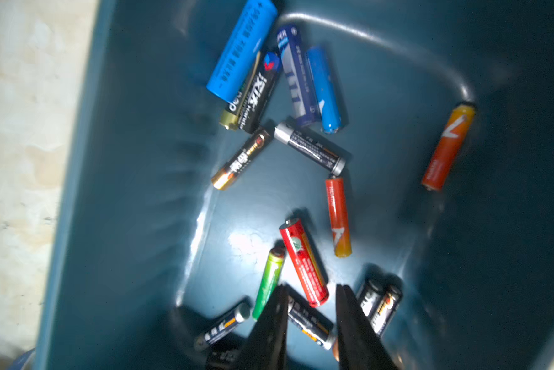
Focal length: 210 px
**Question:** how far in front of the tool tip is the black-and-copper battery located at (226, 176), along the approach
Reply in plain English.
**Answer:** Counting only the direction the gripper points, the black-and-copper battery located at (226, 176) is ahead of the jaw tips by 0.049 meters.

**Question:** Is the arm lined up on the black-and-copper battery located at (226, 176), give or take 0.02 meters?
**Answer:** Nope.

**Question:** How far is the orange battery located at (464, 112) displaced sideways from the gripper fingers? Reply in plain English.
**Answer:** Measured sideways from the fingers, the position of the orange battery located at (464, 112) is 0.079 meters to the right.

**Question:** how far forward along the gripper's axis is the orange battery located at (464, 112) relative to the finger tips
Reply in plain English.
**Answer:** The along-axis distance from the fingertips to the orange battery located at (464, 112) works out to 0.051 meters.

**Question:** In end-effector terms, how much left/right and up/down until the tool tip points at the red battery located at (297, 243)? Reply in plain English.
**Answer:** In the wrist camera view, aligning the jaws with the red battery located at (297, 243) takes a move of 0.007 meters to the left and 0.003 meters up.

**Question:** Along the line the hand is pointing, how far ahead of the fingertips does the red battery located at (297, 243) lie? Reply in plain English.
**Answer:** Moving straight along its axis, the tool tip reaches the level of the red battery located at (297, 243) after 0.030 meters.

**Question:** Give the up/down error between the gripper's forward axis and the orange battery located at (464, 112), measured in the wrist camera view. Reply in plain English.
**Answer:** The tool-frame vertical offset from the gripper line to the orange battery located at (464, 112) comes out to 0.067 meters up.

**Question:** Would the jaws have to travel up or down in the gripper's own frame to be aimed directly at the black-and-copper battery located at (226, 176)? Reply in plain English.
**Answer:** To aim directly at the black-and-copper battery located at (226, 176), the end effector must shift, in its own frame, up.

